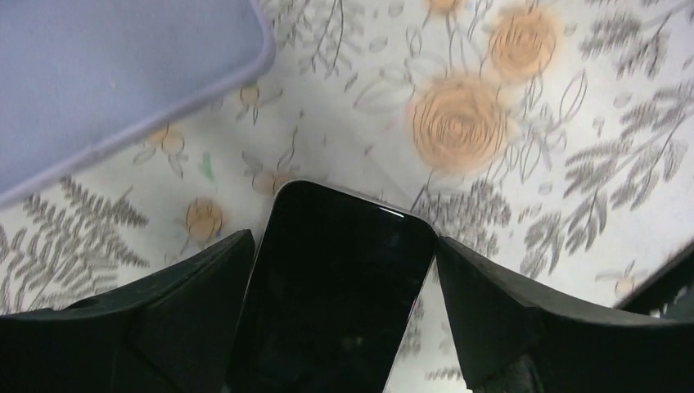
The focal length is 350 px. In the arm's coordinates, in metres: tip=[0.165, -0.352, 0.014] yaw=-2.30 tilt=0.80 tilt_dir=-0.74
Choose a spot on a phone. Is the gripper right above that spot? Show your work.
Phone: pixel (345, 254)
Going straight down, the gripper lands at: (343, 244)
Gap right in the picture ~ 0.001 m
Gap up in the picture ~ -0.004 m
Picture right, in the arm's axes = (cos(yaw), sin(yaw)) = (cos(-2.30), sin(-2.30)) = (-0.666, -0.746)
Picture up, in the arm's axes = (-sin(yaw), cos(yaw)) = (0.746, -0.666)
Move = gap right * picture right + gap up * picture up = 0.001 * (-0.666, -0.746) + (-0.004) * (0.746, -0.666) = (-0.004, 0.002) m
Target = tip + move = (0.165, -0.352) + (-0.004, 0.002) = (0.161, -0.350) m
Distance to move = sqrt((-0.004)**2 + 0.002**2) = 0.004 m
Lined up (within 0.02 m)? 0.004 < 0.02, so yes
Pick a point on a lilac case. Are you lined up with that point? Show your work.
Lilac case: pixel (116, 65)
Going straight down, the gripper lands at: (343, 244)
Gap right in the picture ~ -0.094 m
Gap up in the picture ~ 0.074 m
Picture right, in the arm's axes = (cos(yaw), sin(yaw)) = (cos(-2.30), sin(-2.30)) = (-0.666, -0.746)
Picture up, in the arm's axes = (-sin(yaw), cos(yaw)) = (0.746, -0.666)
Move = gap right * picture right + gap up * picture up = -0.094 * (-0.666, -0.746) + 0.074 * (0.746, -0.666) = (0.118, 0.021) m
Target = tip + move = (0.165, -0.352) + (0.118, 0.021) = (0.283, -0.331) m
Distance to move = sqrt(0.118**2 + 0.021**2) = 0.120 m
Lined up (within 0.02 m)? 0.120 >= 0.02, so no
